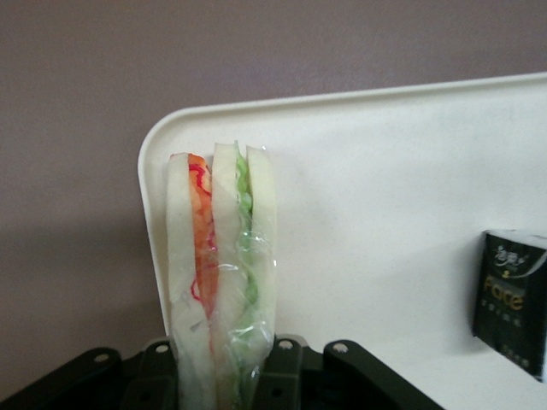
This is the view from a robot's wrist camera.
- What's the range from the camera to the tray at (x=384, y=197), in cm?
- around 21.4 centimetres
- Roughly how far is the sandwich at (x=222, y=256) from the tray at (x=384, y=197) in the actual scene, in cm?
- around 12.3 centimetres
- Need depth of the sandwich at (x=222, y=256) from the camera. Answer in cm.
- around 13.7 centimetres
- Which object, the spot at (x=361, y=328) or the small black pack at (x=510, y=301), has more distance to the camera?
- the spot at (x=361, y=328)
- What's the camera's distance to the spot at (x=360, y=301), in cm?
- around 22.0 centimetres
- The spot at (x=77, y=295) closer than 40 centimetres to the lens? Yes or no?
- yes
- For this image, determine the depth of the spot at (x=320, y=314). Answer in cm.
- around 21.9 centimetres
